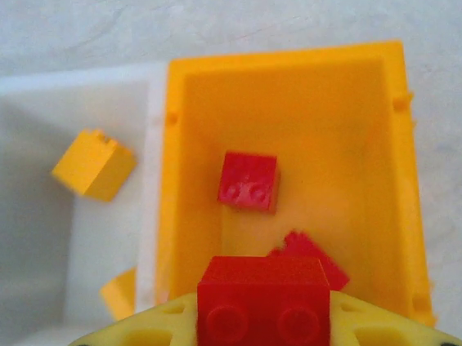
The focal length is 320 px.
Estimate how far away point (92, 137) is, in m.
0.221
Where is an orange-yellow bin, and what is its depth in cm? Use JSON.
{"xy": [328, 110], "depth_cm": 20.0}
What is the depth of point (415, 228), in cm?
13.8
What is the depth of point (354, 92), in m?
0.176
